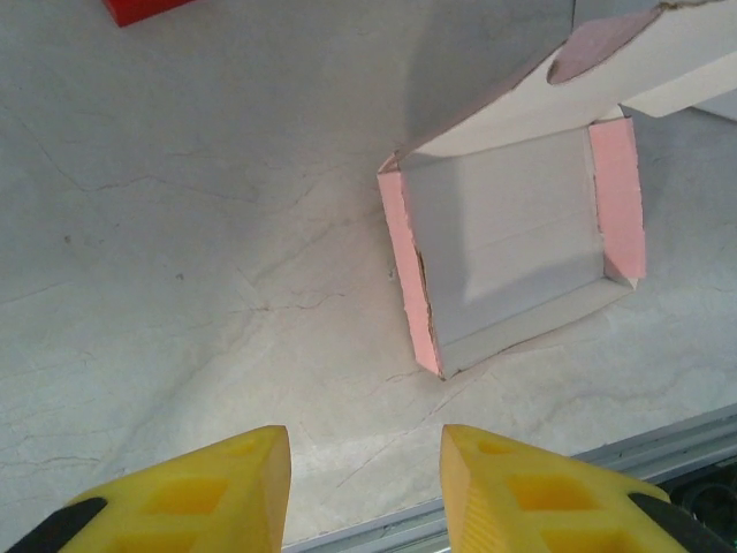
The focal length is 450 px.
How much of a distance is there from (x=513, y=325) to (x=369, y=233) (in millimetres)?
132

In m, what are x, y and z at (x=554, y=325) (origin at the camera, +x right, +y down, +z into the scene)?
(0.145, 0.036, 0.340)

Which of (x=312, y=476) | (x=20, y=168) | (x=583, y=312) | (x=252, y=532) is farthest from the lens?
(x=583, y=312)

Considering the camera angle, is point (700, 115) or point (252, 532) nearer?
point (252, 532)

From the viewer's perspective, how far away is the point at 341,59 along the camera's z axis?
1.001 ft

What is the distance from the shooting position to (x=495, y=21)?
35.4 cm

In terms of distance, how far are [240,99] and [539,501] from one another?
0.901 ft

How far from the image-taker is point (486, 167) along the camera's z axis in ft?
1.071

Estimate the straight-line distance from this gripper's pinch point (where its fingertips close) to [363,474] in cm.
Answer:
23.1

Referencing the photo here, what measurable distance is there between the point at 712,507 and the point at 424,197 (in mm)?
402

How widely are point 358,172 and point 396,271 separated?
0.073 metres

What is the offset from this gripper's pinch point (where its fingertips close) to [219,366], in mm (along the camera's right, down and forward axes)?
(-86, 18, 178)

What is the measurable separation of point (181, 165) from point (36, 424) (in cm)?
16.1

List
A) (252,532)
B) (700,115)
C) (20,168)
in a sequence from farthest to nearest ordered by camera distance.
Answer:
(700,115) → (20,168) → (252,532)

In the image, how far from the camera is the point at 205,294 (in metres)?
0.269

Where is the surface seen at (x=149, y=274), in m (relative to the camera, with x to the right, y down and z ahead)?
(-0.122, -0.002, 0.258)

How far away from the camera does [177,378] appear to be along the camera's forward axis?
262 millimetres

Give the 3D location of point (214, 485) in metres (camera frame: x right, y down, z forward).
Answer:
(-0.023, 0.032, 0.070)

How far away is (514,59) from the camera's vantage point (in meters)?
0.359

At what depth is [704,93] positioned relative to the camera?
11.53 inches

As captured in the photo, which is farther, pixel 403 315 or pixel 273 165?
pixel 403 315

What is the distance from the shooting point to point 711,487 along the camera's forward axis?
41.6 cm

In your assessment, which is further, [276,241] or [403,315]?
[403,315]

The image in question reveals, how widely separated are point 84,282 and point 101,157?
71mm

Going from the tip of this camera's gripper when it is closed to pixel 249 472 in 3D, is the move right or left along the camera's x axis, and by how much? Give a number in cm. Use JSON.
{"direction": "left", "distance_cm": 1.8}

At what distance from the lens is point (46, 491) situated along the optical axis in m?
0.237

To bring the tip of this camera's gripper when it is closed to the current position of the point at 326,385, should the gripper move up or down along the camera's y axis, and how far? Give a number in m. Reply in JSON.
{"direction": "down", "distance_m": 0.035}
